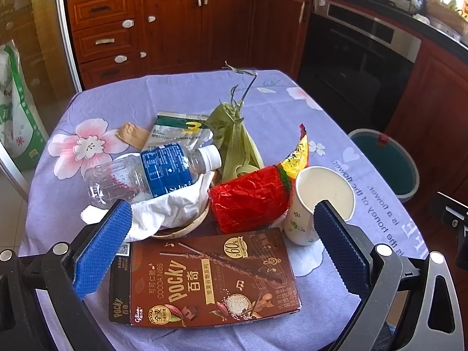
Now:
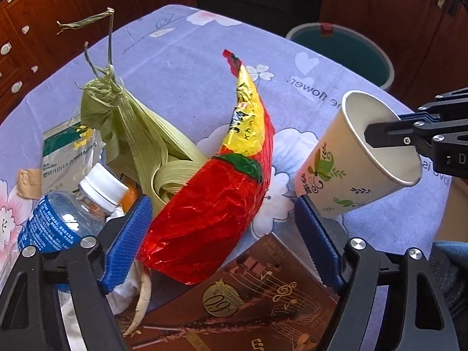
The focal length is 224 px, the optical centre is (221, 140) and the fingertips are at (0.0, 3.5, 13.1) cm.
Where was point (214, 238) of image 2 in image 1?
[252, 208]
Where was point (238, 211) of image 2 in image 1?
[270, 200]
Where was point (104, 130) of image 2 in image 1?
[217, 132]
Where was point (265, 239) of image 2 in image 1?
[276, 229]
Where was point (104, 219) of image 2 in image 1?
[198, 174]
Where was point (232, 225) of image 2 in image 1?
[264, 207]
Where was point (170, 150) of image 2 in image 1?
[250, 160]
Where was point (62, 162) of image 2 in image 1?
[170, 135]
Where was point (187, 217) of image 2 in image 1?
[248, 186]
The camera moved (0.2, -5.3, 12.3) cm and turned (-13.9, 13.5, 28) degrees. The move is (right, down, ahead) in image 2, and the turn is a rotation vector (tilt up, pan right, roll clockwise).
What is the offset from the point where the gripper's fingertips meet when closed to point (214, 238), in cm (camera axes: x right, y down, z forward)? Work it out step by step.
Match in image 1: (252, 208)
Lens distortion: small
Corrected for the turn = (252, 208) rotated by (13.9, -13.5, -28) degrees = (215, 144)
Disparity in y = 144 − 238 = -94 px
Pixels from centre = 144 − 140 = 4 px
Depth = (focal length × move down − pixels from centre × move ahead) ÷ disparity = (224 × (-5.3) − 4 × 12.3) ÷ (-94) = (-1187.2 − 49.2) ÷ (-94) = -1236.4 ÷ (-94) = 13.2 cm
Right of the camera ≈ -0.4 cm
Down from the camera ≈ 6.2 cm
Offset = (right, down, depth) − fingertips = (-0.4, 6.2, 13.2) − (0.0, 3.5, 13.1) = (-0.4, 2.7, 0.1) cm
Would closing now pinch that exact spot? no
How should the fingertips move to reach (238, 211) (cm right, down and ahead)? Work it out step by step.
Match in image 1: (270, 200)
Lens distortion: small
Corrected for the turn = (270, 200) rotated by (13.9, -13.5, -28) degrees = (226, 129)
Disparity in y = 129 − 211 = -82 px
Pixels from centre = 129 − 140 = -11 px
Depth = (focal length × move down − pixels from centre × move ahead) ÷ disparity = (224 × (-5.3) − (-11) × 12.3) ÷ (-82) = (-1187.2 − (-135.3)) ÷ (-82) = -1051.9 ÷ (-82) = 12.8 cm
Right of the camera ≈ 1.0 cm
Down from the camera ≈ 4.3 cm
Offset = (right, down, depth) − fingertips = (1.0, 4.3, 12.8) − (0.0, 3.5, 13.1) = (1.0, 0.8, -0.3) cm
Would closing now pinch that exact spot? yes
